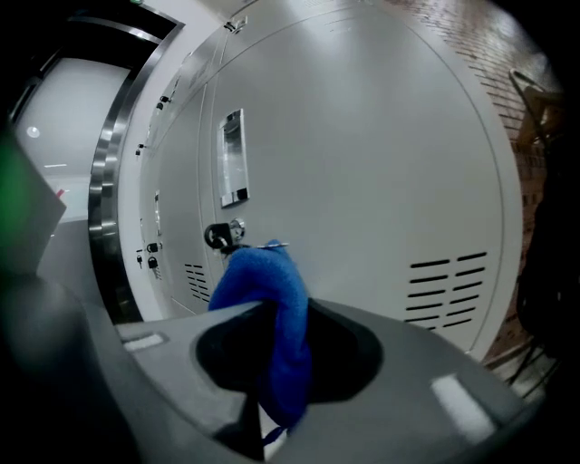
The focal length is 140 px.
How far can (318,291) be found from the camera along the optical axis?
0.107 meters

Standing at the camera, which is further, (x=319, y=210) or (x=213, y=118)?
(x=213, y=118)

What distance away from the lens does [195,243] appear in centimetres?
17.8

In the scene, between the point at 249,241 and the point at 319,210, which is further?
the point at 249,241

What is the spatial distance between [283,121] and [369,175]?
0.087m

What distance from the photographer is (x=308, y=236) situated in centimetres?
10.6

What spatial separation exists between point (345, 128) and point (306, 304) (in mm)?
131

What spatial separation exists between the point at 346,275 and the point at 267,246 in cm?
6.9

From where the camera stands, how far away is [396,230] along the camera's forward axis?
7.9 centimetres

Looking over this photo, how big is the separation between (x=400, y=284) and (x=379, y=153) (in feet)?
0.307

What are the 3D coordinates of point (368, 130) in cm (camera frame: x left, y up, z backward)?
(-5.5, 7.1, -7.7)

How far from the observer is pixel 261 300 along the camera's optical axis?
0.307ft

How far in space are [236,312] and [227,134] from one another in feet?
0.576

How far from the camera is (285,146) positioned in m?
0.104

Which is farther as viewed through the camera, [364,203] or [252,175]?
[252,175]

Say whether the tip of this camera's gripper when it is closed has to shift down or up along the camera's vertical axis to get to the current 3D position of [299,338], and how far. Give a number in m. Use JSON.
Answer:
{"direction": "down", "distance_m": 0.022}

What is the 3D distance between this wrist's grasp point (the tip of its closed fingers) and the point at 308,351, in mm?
48

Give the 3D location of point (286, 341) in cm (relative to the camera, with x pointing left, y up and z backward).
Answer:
(0.3, -7.9, -8.2)

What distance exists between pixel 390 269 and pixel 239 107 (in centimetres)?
21.8

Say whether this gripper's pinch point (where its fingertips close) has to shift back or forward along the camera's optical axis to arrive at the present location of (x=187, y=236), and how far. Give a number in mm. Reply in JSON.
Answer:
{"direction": "forward", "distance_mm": 82}

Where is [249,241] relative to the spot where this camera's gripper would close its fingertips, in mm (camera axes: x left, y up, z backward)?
(34, 43, -24)

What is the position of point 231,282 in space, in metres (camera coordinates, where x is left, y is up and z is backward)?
(0.047, -0.040, -0.100)

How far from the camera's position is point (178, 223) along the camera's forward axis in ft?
0.658

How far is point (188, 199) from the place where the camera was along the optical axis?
176 mm

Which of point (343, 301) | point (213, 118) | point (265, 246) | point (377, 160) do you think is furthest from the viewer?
point (213, 118)

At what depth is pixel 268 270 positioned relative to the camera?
94mm

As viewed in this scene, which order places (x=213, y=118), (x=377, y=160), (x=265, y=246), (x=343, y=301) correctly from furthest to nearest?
1. (x=213, y=118)
2. (x=265, y=246)
3. (x=343, y=301)
4. (x=377, y=160)
